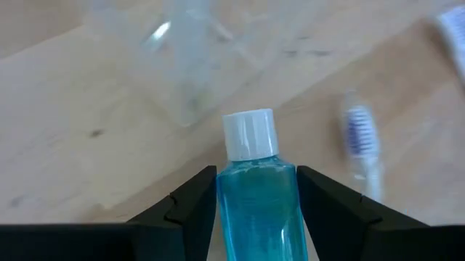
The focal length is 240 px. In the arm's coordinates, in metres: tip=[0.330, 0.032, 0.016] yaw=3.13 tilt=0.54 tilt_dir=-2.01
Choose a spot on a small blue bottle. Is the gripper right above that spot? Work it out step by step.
Small blue bottle: pixel (254, 199)
Spot straight below the gripper: (256, 173)
Error right in the picture ≈ -0.005 m
Error up in the picture ≈ -0.010 m
Picture right, in the arm's axes = (cos(yaw), sin(yaw)) = (cos(3.13), sin(3.13)) = (-1.000, 0.012)
Picture up, in the arm's axes = (-sin(yaw), cos(yaw)) = (-0.012, -1.000)
Move = error right × picture right + error up × picture up = -0.005 × (-1.000, 0.012) + (-0.010) × (-0.012, -1.000) = (0.005, 0.010) m
New position = tip + move = (0.330, 0.032) + (0.005, 0.010) = (0.335, 0.042) m
Distance to move = √(0.005² + 0.010²) = 0.011 m
Lined up (within 0.02 m)? 0.011 < 0.02, so yes
